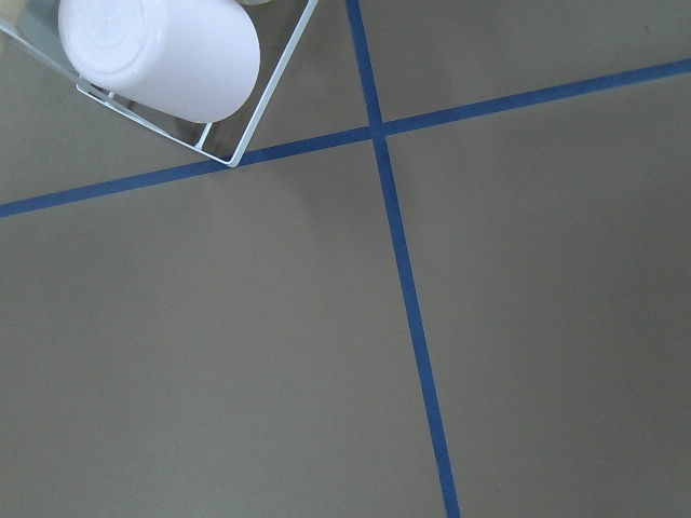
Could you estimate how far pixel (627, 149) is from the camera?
Looks like 14.3 inches.

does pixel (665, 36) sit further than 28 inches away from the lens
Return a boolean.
false

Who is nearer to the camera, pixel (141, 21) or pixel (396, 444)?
Pretty sure it's pixel (141, 21).

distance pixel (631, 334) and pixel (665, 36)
It comes to 8.5 inches.

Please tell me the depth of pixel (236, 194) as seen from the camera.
About 14.9 inches.

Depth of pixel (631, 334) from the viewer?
Around 14.3 inches.

